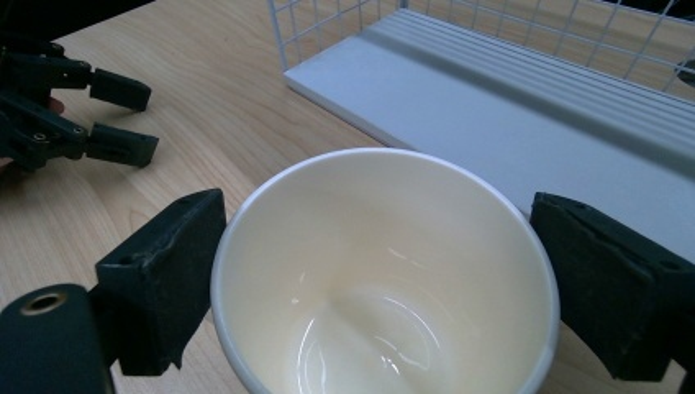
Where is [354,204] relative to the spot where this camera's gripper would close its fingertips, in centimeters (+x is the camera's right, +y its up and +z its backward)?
(-0.6, 0.4, -0.4)

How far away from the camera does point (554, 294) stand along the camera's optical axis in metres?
0.077

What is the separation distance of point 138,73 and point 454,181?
36.3 cm

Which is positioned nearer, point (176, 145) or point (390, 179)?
point (390, 179)

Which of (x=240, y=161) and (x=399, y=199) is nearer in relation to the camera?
(x=399, y=199)

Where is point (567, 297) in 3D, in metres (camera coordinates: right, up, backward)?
(0.050, -0.023, -0.080)

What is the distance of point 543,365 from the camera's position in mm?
68

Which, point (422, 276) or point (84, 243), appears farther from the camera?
point (84, 243)

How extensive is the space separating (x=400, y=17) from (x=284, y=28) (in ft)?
0.417

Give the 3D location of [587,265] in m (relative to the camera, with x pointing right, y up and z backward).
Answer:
(0.050, -0.014, -0.074)

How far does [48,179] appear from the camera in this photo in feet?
0.852

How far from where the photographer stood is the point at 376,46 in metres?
0.310

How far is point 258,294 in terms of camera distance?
0.096 metres

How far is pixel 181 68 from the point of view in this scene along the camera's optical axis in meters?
0.349

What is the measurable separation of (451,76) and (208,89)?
8.28 inches

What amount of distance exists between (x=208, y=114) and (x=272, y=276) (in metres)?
0.235

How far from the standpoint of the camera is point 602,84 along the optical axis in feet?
0.822

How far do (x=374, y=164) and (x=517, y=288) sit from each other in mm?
51

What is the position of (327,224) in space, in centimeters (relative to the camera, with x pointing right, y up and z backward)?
(-0.6, -0.9, -11.6)

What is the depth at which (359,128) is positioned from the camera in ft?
0.858

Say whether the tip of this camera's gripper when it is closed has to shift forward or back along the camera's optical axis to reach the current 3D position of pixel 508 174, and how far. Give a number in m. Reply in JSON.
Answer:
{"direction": "forward", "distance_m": 0.093}

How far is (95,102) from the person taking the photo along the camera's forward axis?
0.321 metres

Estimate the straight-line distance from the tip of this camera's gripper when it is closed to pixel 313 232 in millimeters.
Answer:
20

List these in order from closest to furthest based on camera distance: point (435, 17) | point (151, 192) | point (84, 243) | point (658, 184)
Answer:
1. point (658, 184)
2. point (84, 243)
3. point (151, 192)
4. point (435, 17)

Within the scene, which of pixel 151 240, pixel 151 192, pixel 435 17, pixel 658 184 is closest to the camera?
pixel 151 240

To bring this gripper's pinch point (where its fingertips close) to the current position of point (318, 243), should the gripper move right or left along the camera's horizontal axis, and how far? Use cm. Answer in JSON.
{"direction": "left", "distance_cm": 1.8}
